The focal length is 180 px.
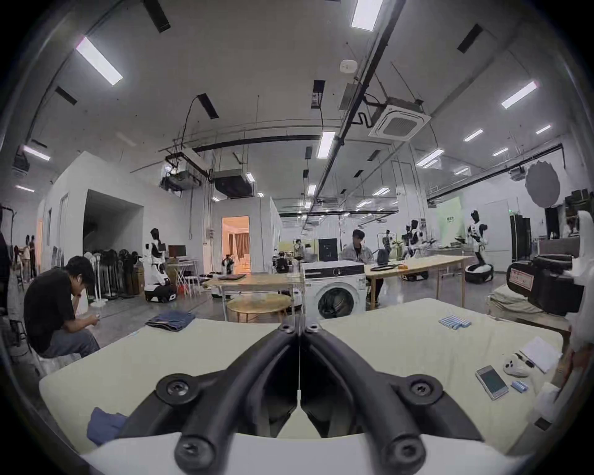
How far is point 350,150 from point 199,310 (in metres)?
8.075

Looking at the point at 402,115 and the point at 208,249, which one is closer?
the point at 402,115

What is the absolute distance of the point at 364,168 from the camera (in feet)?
28.855

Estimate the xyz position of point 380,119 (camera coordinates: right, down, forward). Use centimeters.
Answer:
(156.5, -222.0, 258.5)

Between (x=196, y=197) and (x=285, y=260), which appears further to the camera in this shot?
(x=196, y=197)

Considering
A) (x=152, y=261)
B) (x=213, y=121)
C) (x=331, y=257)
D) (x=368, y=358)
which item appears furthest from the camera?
(x=331, y=257)

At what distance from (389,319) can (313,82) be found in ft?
17.495

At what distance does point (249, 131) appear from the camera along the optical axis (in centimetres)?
539.9

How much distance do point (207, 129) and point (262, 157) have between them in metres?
3.019

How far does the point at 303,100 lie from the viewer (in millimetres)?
4193

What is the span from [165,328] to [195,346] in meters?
0.278

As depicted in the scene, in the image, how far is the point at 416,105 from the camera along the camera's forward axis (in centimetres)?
225.2

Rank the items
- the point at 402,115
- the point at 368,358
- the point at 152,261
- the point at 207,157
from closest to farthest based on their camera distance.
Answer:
the point at 368,358 → the point at 402,115 → the point at 152,261 → the point at 207,157

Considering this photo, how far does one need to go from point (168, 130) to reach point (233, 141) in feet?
10.816

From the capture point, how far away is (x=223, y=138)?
5511mm

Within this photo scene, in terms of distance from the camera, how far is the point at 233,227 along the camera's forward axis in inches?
261.22

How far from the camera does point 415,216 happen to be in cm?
586.7

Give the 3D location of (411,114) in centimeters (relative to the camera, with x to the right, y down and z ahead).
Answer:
(211.9, -227.8, 227.2)

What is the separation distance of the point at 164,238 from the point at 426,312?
608.4cm

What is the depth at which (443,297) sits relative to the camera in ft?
7.332

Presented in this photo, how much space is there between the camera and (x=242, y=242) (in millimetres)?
6637

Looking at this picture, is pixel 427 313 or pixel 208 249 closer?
pixel 427 313

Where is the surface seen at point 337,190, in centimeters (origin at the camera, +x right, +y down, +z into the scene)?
(227.2, -266.4, 951.5)
